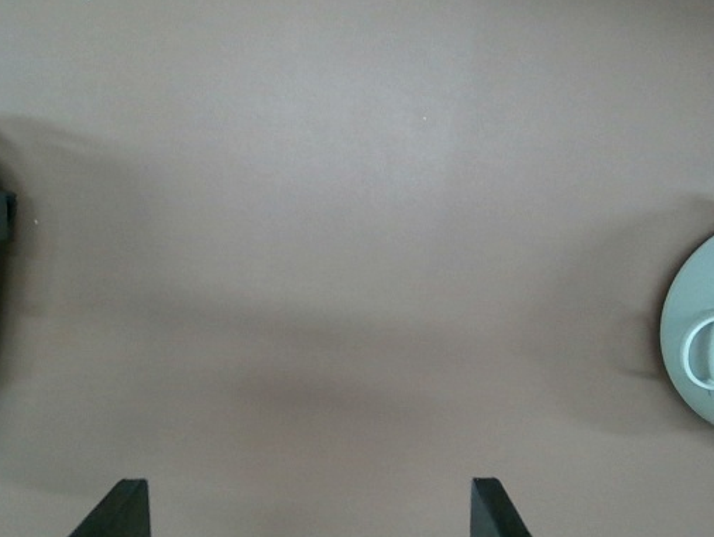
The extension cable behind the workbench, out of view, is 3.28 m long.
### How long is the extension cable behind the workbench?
3.28 m

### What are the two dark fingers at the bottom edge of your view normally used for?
They are normally used for gripping and picking up objects.

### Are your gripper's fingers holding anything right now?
No, there is nothing between your gripper's fingers.

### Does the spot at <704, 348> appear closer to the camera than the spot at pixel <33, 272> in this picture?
Yes.

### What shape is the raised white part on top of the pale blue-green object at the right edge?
A ring

